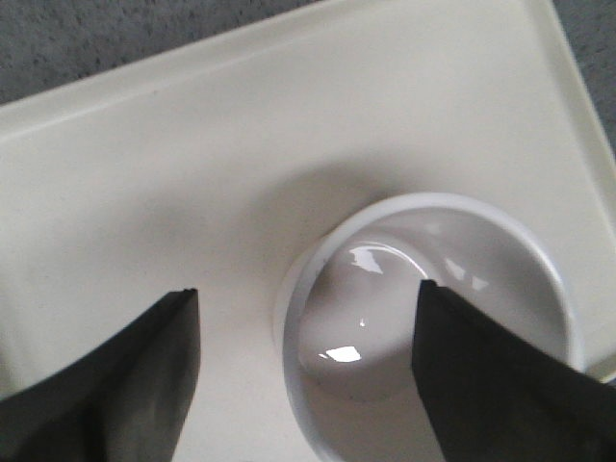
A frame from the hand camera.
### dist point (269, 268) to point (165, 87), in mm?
95 mm

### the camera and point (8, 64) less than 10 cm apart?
nope

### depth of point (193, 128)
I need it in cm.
21.8 cm

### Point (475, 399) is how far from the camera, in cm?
8.8 cm

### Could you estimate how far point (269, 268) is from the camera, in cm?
21.8 cm

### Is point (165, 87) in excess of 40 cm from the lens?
nope

